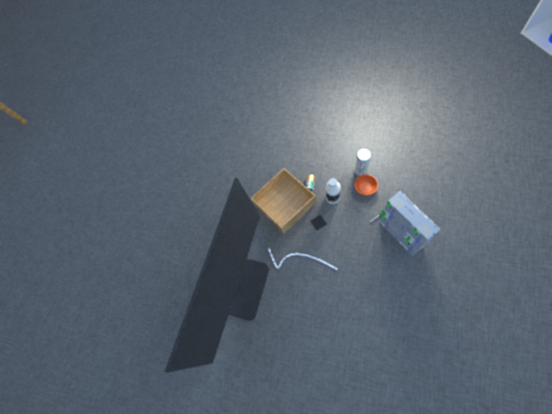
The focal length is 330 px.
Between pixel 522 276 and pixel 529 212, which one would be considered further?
pixel 529 212

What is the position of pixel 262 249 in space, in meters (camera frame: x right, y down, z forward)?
(-0.053, 0.170, 1.307)

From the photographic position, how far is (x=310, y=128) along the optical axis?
1483 millimetres

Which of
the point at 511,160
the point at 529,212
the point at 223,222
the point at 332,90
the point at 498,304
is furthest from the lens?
the point at 332,90

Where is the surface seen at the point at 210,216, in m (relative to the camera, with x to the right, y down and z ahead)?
(-0.278, 0.039, 1.399)

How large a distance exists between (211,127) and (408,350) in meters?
1.241

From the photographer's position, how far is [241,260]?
1170mm

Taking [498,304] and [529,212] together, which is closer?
[498,304]

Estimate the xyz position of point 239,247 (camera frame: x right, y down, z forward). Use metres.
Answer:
(-0.126, 0.140, 1.123)

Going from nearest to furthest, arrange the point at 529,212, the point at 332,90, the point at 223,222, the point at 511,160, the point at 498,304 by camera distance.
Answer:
the point at 223,222, the point at 498,304, the point at 529,212, the point at 511,160, the point at 332,90

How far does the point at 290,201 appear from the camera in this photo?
136.2 centimetres

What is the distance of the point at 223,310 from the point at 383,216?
25.93 inches

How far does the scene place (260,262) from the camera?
4.195 ft

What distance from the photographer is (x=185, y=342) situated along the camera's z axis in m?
0.866

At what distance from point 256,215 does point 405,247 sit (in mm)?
563

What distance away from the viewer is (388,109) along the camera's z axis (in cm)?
145.3

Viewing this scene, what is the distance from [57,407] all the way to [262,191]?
110.7 centimetres

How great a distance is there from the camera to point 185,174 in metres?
1.497

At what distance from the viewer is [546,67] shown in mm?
1406

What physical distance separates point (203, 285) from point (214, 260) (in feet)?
0.258

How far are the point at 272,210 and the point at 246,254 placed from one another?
0.236m

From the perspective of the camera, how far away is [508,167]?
1271 mm

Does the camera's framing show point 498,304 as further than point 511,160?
No
